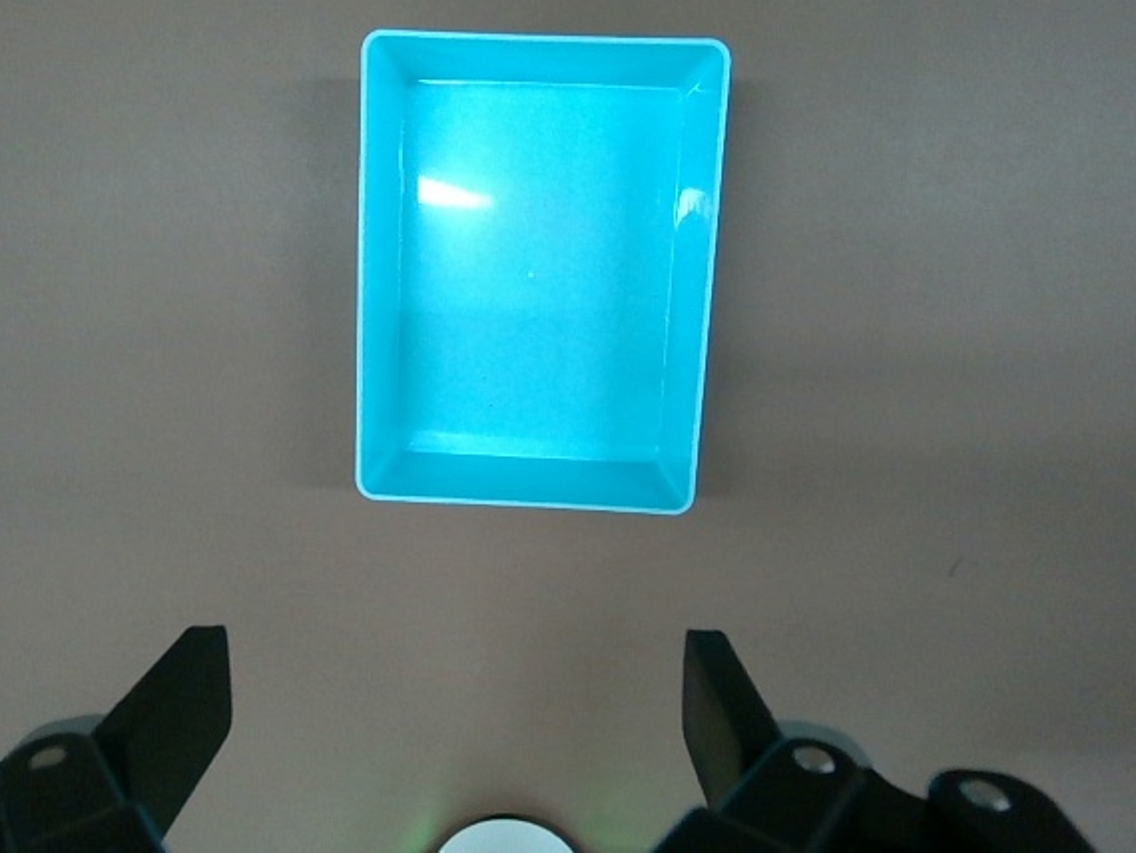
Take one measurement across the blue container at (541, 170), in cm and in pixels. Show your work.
Physical size ≈ 32.3 cm
Opposite edges: (531, 504), (546, 36)
Size in pixels = sqrt((546 - 531)^2 + (504 - 36)^2) = 468 px
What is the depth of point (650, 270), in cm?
61.9
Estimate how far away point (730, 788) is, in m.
0.117
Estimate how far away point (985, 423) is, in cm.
63.0
